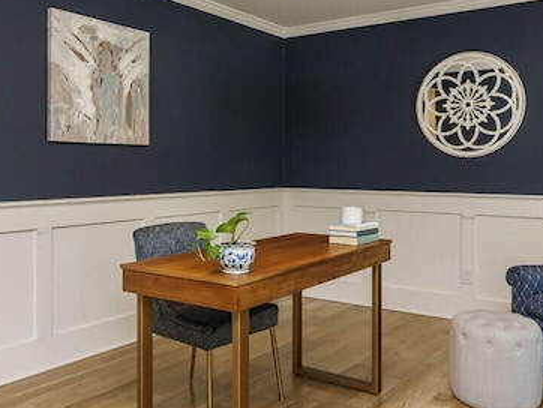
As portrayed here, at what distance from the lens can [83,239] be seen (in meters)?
3.68

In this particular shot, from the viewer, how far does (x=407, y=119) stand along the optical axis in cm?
487

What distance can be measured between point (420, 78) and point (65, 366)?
129 inches

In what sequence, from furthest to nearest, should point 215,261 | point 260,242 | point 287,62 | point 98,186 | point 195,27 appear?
point 287,62 > point 195,27 > point 98,186 > point 260,242 > point 215,261

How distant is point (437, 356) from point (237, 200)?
194 centimetres

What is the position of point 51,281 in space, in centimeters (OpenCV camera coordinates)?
(-127, 44, 352)

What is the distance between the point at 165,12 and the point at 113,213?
1.46 meters

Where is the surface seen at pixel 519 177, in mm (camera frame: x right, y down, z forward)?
(1799, -199, 4460)

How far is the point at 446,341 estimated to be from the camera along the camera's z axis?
4151mm

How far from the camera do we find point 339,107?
17.1ft

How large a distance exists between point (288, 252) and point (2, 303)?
1.62 m

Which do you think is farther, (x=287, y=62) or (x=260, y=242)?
(x=287, y=62)

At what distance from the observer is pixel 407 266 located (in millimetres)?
4945

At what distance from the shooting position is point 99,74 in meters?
3.64

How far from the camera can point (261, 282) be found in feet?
7.27

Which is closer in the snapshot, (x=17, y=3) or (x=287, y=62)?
(x=17, y=3)

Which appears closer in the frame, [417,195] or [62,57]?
[62,57]

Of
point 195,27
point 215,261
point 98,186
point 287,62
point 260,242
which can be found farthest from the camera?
point 287,62

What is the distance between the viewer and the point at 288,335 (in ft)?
13.8

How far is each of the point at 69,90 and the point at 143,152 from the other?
73 centimetres

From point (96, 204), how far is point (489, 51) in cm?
303

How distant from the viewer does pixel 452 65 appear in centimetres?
461

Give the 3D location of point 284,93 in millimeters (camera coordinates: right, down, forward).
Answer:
(116, -1019, 5515)
